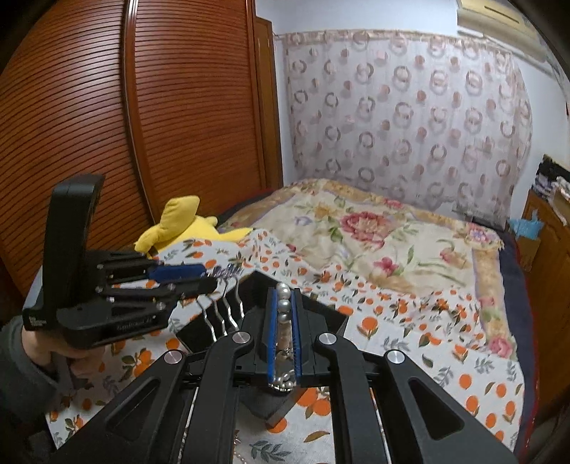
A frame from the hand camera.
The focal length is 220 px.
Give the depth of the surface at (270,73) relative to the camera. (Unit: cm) 160.2 centimeters
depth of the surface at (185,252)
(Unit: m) 0.411 meters
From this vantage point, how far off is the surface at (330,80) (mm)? 1546 millimeters
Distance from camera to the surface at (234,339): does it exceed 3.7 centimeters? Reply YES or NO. YES
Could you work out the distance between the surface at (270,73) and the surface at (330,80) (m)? 0.553 meters
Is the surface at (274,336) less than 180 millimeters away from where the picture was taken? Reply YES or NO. YES
